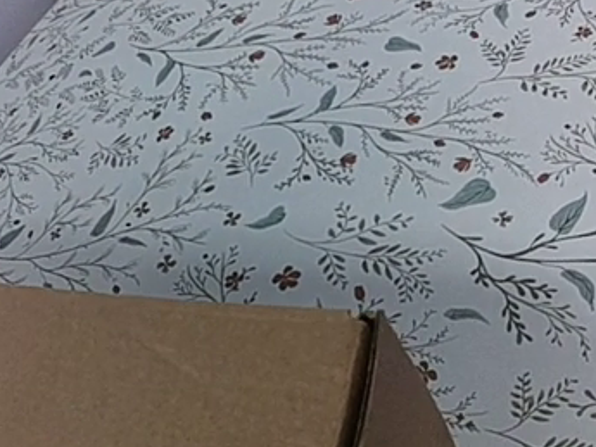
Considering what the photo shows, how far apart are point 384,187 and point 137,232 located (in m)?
0.185

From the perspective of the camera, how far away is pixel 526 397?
264 millimetres

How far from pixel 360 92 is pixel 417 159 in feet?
0.277

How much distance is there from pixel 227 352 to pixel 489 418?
0.190 meters

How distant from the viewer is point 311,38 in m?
0.489

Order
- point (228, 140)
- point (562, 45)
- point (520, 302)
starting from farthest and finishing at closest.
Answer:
point (228, 140) > point (562, 45) > point (520, 302)

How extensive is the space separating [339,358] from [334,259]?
0.237 m

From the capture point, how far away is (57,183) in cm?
50.1

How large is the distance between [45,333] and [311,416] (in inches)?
3.07

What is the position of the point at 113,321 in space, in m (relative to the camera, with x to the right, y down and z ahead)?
(-0.046, 0.024, 0.140)

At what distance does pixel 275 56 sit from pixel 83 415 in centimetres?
41.4

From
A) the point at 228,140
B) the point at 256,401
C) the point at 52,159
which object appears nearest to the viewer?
the point at 256,401

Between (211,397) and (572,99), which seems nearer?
(211,397)

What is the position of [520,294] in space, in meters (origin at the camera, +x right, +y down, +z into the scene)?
(0.118, 0.038, 0.296)

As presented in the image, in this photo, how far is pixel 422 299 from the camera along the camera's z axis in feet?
1.035

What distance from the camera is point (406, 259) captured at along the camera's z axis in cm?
33.4

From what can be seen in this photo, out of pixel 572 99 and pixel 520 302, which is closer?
pixel 520 302

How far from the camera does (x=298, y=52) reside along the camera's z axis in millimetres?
485

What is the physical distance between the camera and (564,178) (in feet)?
1.067

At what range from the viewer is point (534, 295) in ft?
0.959

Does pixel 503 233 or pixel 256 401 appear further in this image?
pixel 503 233

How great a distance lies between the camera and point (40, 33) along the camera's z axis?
731mm

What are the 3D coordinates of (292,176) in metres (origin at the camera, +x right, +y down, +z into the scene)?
(-0.004, -0.032, 0.403)
